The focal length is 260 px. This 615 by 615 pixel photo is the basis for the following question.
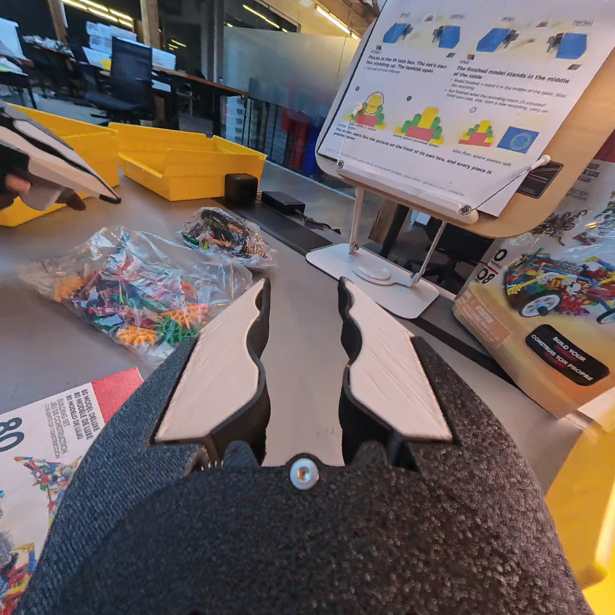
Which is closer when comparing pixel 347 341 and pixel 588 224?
pixel 347 341

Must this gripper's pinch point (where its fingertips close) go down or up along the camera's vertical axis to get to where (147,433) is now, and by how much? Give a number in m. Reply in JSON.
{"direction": "down", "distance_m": 0.045}

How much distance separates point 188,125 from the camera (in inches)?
196.48

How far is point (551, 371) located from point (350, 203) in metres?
3.949

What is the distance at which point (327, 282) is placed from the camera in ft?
1.398

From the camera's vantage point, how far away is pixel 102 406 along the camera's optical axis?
0.644 ft

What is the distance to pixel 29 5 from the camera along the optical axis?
14.280 ft

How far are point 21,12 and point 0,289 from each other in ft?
25.522

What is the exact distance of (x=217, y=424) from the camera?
0.064 m

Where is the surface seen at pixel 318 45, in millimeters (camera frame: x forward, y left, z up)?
(3752, -156, 3803)

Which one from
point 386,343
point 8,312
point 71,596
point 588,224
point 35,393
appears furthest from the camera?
point 588,224

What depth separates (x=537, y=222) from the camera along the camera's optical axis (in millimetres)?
292

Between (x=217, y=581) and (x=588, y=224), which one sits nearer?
(x=217, y=581)

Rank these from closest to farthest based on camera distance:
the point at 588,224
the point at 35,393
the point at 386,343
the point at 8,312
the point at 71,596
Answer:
the point at 71,596
the point at 386,343
the point at 35,393
the point at 8,312
the point at 588,224

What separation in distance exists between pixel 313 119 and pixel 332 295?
4871mm

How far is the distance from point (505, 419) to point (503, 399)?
3.3 centimetres

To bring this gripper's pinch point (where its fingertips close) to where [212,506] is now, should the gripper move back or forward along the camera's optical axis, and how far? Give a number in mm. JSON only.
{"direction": "back", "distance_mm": 106}

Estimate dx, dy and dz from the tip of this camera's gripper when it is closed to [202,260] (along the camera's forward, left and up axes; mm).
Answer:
(176, 133, 46)

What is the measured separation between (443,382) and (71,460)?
0.741 feet

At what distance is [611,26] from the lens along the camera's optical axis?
0.849 ft

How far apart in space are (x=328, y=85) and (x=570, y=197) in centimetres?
475.4

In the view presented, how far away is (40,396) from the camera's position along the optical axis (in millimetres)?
194

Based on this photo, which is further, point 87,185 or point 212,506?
point 87,185

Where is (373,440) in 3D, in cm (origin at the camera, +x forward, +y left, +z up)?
(6.9, -1.8, -3.6)

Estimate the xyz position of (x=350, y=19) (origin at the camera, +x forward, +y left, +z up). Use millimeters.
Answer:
(3514, -582, 3920)

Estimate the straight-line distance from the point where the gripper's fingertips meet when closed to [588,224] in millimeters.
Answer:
361

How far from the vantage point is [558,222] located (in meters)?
0.330
